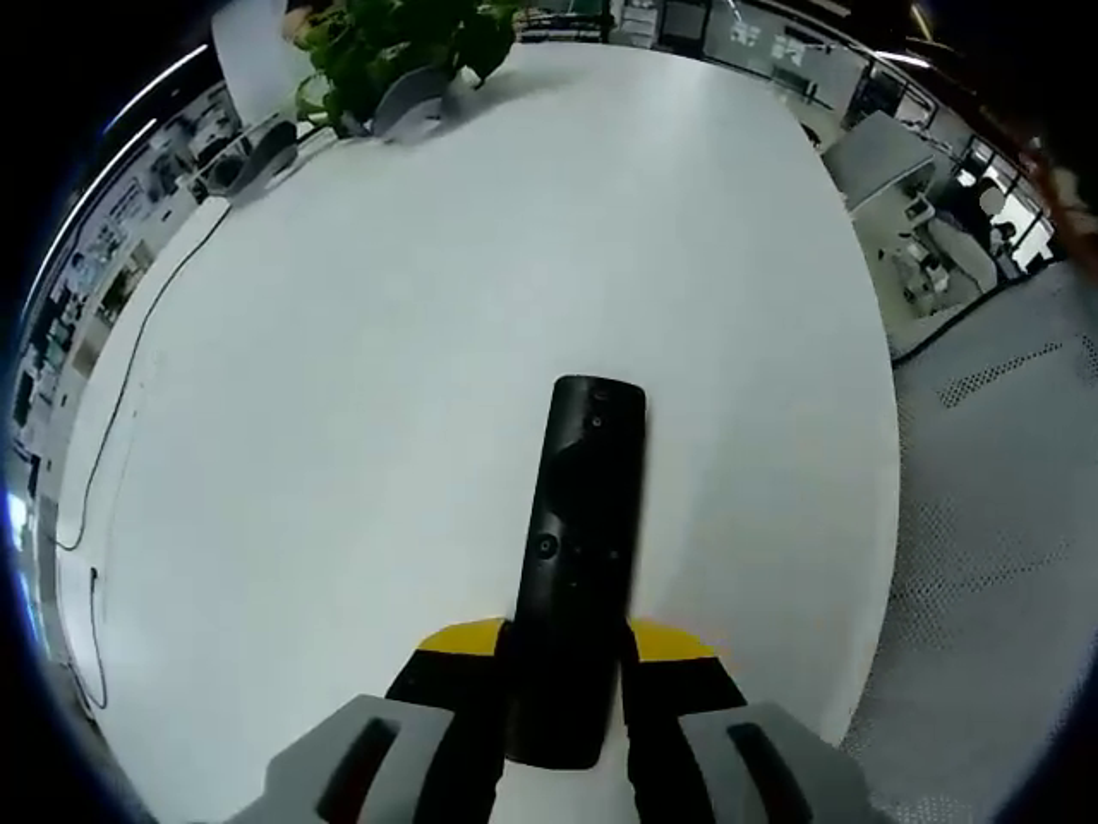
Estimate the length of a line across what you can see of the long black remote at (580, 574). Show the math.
True span ≈ 3.4 cm
Opposite edges: (523, 563), (628, 583)
Apparent span = sqrt((628 - 523)^2 + (583 - 563)^2) = 107 px
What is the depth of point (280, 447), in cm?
14.4
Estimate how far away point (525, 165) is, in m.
0.227
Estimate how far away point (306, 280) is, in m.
0.185
